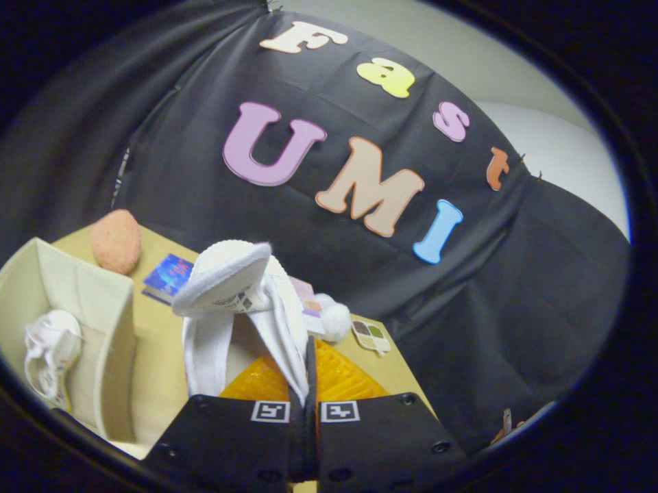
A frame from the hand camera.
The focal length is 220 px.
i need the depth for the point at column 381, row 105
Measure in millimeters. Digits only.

673

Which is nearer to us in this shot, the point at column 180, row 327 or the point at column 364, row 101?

point at column 180, row 327

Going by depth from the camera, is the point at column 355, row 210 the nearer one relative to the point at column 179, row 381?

No.

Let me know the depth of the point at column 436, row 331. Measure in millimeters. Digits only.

1054

